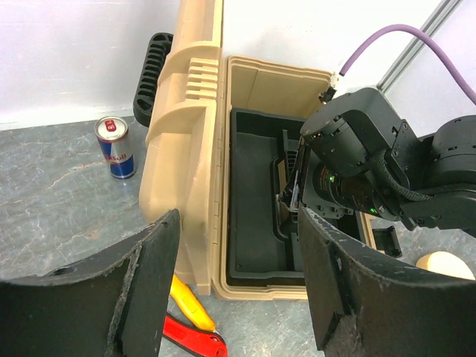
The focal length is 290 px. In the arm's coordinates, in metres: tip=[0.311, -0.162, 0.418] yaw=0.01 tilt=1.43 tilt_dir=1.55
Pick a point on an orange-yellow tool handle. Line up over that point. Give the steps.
Orange-yellow tool handle: at (190, 306)
Spot straight below the gripper: (208, 285)
Gap right in the picture: about -0.008 m
Gap up in the picture: about 0.014 m (as if seen from straight overhead; perspective puts the point's pixel below the landing spot)
Picture right, in the arm's axes = (cos(yaw), sin(yaw)) = (cos(0.01), sin(0.01)) = (1.000, 0.010)
Picture up, in the arm's axes = (-sin(yaw), cos(yaw)) = (-0.010, 1.000)
Move = gap right * picture right + gap up * picture up = -0.008 * (1.000, 0.010) + 0.014 * (-0.010, 1.000) = (-0.008, 0.014) m
New position = tip + move = (0.311, -0.162) + (-0.008, 0.014) = (0.303, -0.148) m
Distance to move = sqrt((-0.008)^2 + 0.014^2) = 0.016 m
Lined up before moving (within 0.02 m)? 0.016 < 0.02, so yes
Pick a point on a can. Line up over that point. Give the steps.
Can: at (111, 129)
Spot straight below the gripper: (208, 285)
Gap right in the picture: about -0.164 m
Gap up in the picture: about 0.263 m
Picture right, in the arm's axes = (cos(yaw), sin(yaw)) = (cos(0.01), sin(0.01)) = (1.000, 0.010)
Picture up, in the arm's axes = (-sin(yaw), cos(yaw)) = (-0.010, 1.000)
Move = gap right * picture right + gap up * picture up = -0.164 * (1.000, 0.010) + 0.263 * (-0.010, 1.000) = (-0.167, 0.261) m
New position = tip + move = (0.311, -0.162) + (-0.167, 0.261) = (0.144, 0.099) m
Distance to move = sqrt((-0.167)^2 + 0.261^2) = 0.310 m
Lined up before moving (within 0.02 m)? 0.310 >= 0.02, so no
